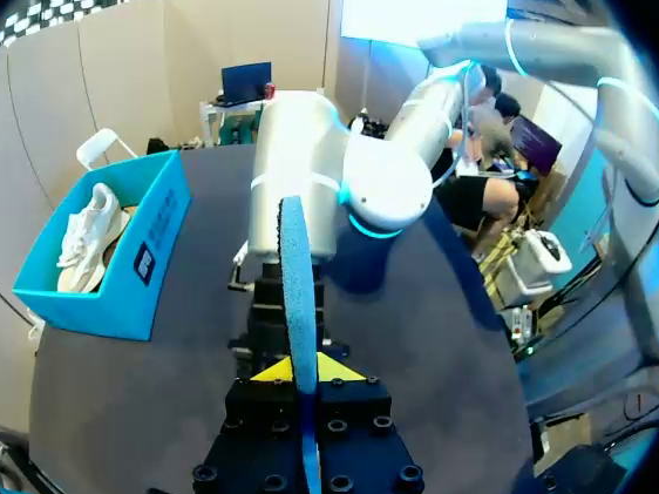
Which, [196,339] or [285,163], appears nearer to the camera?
[285,163]

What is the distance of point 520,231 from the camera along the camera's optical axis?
1936 millimetres

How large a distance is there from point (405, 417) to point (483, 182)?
101.2cm

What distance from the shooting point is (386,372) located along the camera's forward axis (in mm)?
326

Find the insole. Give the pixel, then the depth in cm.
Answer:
(294,277), 8.3 cm

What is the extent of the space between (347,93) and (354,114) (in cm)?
18.7

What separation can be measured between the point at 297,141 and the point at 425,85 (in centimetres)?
31.9

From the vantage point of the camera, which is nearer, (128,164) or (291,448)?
(291,448)

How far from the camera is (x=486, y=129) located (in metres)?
1.299

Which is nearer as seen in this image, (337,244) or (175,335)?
(175,335)

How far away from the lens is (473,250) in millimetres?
1388

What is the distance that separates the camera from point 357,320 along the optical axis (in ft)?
1.246

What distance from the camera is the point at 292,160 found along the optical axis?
0.764 feet

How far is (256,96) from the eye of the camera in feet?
4.292

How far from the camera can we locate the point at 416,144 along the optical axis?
330 mm

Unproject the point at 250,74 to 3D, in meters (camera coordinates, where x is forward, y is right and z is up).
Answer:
(1.170, -0.446, 1.043)

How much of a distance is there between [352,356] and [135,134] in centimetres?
248.5

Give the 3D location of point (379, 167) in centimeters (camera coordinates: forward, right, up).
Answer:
(25.8, 5.5, 8.7)
